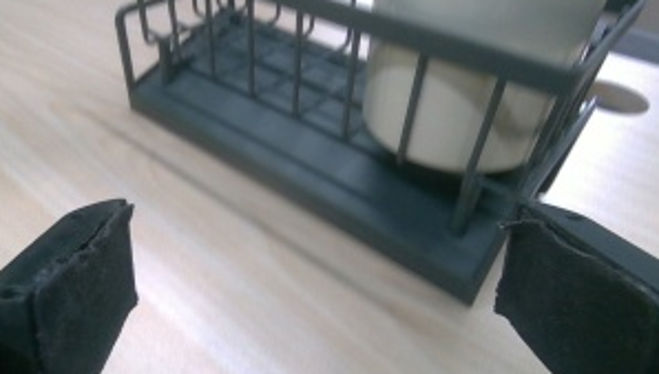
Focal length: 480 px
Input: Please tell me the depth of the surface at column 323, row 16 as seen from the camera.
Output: approx. 17.8 centimeters
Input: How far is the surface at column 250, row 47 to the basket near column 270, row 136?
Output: approx. 5.3 centimeters
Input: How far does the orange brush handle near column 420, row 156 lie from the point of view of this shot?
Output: no orange brush handle in view
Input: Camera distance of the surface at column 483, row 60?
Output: approx. 15.4 centimeters
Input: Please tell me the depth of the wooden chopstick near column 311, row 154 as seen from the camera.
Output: not visible
